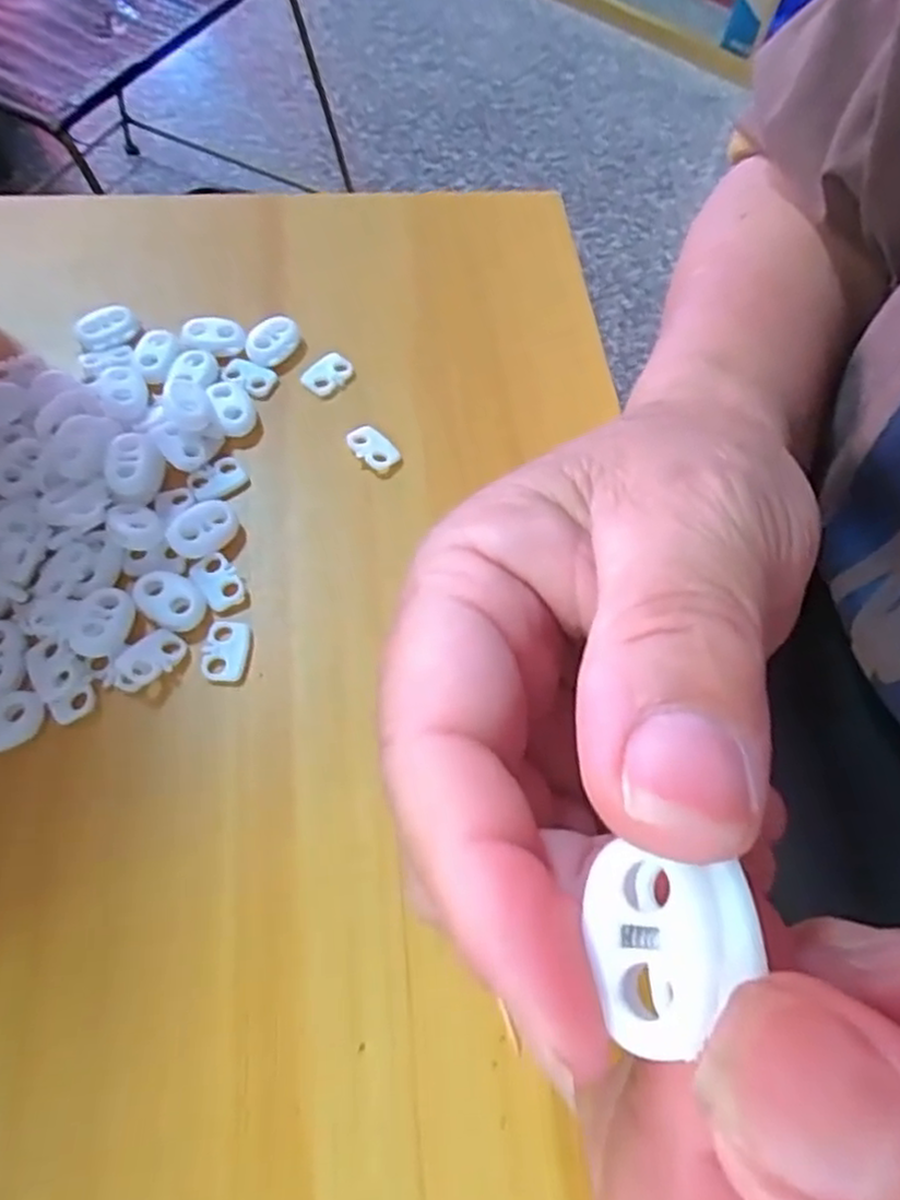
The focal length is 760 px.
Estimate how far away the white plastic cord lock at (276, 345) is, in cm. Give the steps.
Edges: (245, 341), (301, 341)
Actual size: about 2.0 cm
Size in pixels = 301 - 245 = 56 px
Depth = focal length * actual size / size in pixels = 760 * 2.0 / 56 = 27.1 cm
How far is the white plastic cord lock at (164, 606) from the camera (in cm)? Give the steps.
Edges: (134, 601), (205, 601)
Actual size: about 2.1 cm
Size in pixels = 205 - 134 = 71 px
Depth = focal length * actual size / size in pixels = 760 * 2.1 / 71 = 22.5 cm
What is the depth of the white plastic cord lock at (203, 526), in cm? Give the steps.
Edges: (171, 548), (232, 511)
Actual size: about 2.2 cm
Size in pixels = sqrt((232 - 171)^2 + (548 - 511)^2) = 71 px
Depth = focal length * actual size / size in pixels = 760 * 2.2 / 71 = 23.5 cm
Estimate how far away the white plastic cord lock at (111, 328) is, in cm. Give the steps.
Edges: (76, 338), (138, 319)
Actual size: about 2.3 cm
Size in pixels = sqrt((138 - 76)^2 + (338 - 319)^2) = 65 px
Depth = focal length * actual size / size in pixels = 760 * 2.3 / 65 = 26.9 cm
